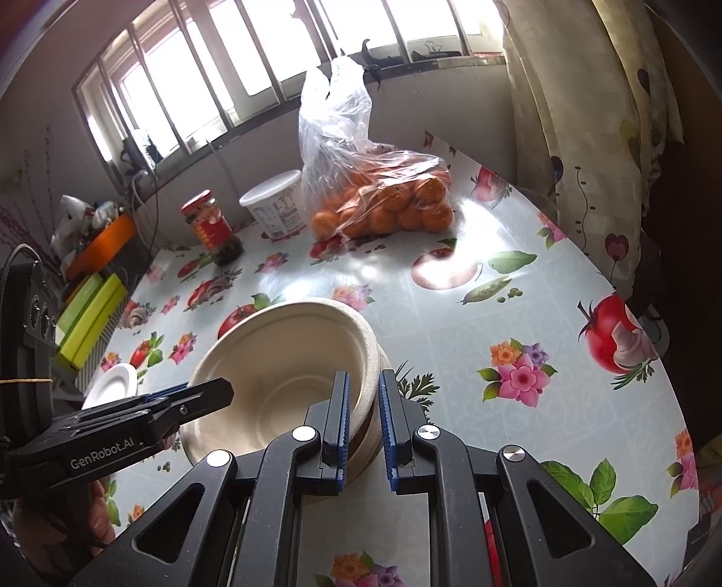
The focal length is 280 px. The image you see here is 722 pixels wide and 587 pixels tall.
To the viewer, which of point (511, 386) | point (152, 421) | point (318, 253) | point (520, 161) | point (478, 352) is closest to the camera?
point (152, 421)

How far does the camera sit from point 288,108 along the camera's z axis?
475mm

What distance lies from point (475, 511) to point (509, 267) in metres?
0.247

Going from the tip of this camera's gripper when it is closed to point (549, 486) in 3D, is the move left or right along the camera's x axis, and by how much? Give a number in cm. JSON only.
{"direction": "right", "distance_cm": 4.9}

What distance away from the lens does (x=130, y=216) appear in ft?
1.909

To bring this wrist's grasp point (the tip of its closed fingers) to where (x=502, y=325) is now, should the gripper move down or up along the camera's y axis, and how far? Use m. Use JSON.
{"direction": "up", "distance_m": 0.022}

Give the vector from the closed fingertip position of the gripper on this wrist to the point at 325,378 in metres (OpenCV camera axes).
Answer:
(-0.025, 0.013, 0.059)

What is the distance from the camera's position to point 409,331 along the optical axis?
23.4 cm

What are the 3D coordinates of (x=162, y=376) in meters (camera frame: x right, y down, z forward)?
(-0.273, 0.096, 0.305)

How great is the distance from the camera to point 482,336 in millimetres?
205

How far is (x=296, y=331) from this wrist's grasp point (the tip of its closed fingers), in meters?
0.082

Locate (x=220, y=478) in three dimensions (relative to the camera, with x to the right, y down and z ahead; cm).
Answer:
(-3.7, 4.5, 5.7)

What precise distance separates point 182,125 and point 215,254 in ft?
1.331

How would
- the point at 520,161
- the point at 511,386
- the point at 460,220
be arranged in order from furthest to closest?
the point at 520,161
the point at 460,220
the point at 511,386

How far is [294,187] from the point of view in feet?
1.335

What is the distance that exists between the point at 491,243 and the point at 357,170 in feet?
0.643

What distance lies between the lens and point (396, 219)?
0.336 m

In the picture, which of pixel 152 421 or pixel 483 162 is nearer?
pixel 152 421

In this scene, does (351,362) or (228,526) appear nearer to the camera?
(228,526)

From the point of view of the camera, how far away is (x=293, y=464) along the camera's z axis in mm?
66

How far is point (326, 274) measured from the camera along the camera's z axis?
1.090ft

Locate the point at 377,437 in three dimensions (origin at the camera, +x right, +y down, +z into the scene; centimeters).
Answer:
(0.8, 6.3, 12.4)

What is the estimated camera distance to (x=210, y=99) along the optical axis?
1.475 ft

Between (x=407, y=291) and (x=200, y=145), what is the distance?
64.0 cm

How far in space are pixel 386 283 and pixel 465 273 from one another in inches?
3.18

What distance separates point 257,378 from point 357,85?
11.20 inches
